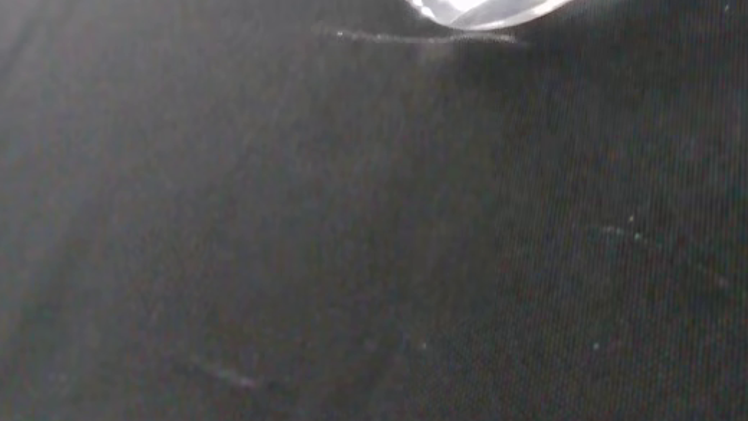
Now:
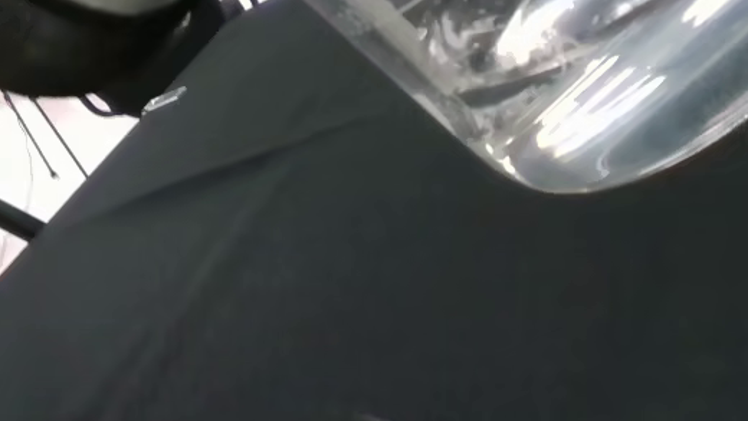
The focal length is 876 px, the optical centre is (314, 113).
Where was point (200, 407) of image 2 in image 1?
[110, 11]
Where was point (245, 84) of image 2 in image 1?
out of view
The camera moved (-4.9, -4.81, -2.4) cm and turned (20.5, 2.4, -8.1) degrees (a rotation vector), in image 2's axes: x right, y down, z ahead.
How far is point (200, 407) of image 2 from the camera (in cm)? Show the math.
Same point in image 1: (110, 11)
Lens distortion: small
With the camera's turn undone = (110, 11) rotated by (-20.5, -2.4, 8.1) degrees = (61, 297)
Shift in x = 61 - 200 = -139 px
Pixels from centre = 61 - 314 = -253 px
Depth = (focal length * move right - pixels from centre * move ahead) / shift = (876 * (-4.9) - (-253) * (-2.4)) / (-139) = (-4292.4 - 607.2) / (-139) = -4899.6 / (-139) = 35.2 cm
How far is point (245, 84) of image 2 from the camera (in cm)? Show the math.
Same point in image 1: out of view, so can't triangulate
Depth by eye ~ 68.3 cm
